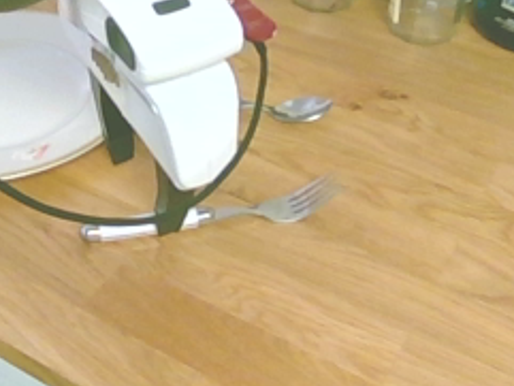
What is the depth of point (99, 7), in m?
0.465
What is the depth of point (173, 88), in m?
0.461
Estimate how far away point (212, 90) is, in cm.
46.8
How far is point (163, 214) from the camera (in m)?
0.571
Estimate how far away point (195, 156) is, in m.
0.481
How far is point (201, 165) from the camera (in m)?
0.487
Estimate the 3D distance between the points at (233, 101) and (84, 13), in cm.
9.9
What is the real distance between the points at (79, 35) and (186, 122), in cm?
16.0
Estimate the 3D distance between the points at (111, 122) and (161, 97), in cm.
17.4
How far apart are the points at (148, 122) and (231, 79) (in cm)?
6.7
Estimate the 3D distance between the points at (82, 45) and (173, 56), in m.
0.165
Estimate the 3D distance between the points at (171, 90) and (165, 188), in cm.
10.5
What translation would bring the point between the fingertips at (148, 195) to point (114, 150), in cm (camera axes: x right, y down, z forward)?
-2.7, -3.3, 1.3
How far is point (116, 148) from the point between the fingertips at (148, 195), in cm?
4.5
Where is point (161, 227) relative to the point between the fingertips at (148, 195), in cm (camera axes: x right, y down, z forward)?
1.2, 1.9, -4.6
